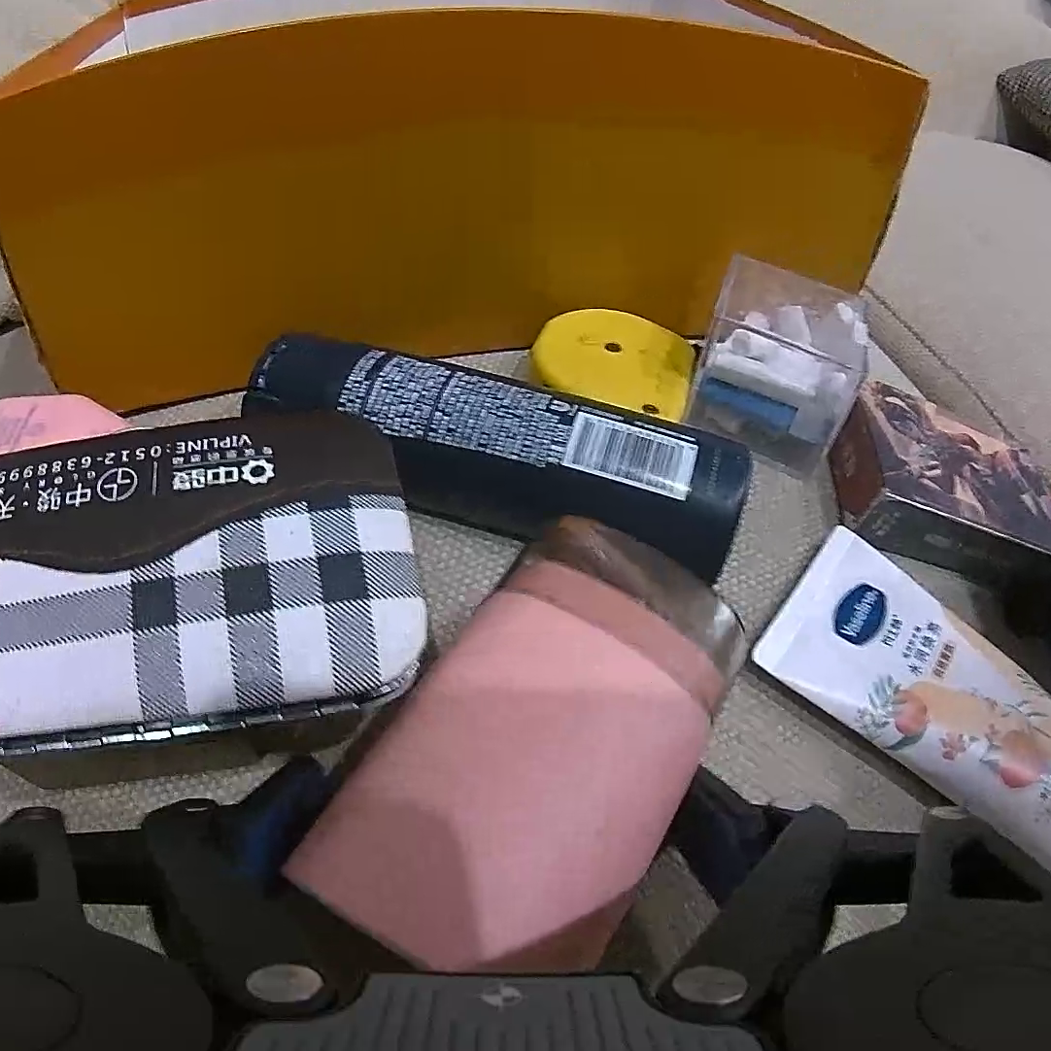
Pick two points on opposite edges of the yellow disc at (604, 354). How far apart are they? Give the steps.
Physical span ≈ 4.6 cm
Endpoints: (538, 336), (690, 378)
Span in the image = sqrt((690 - 538)^2 + (378 - 336)^2) = 158 px
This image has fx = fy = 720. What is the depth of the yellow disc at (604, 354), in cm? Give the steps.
Depth = focal length * physical span / span in the image = 720 * 4.6 / 158 = 21.0 cm
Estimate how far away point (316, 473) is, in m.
0.117
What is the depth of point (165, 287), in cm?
16.9
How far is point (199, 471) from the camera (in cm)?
11.5
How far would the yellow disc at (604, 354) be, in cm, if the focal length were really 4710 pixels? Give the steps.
Depth = focal length * physical span / span in the image = 4710 * 4.6 / 158 = 137.1 cm
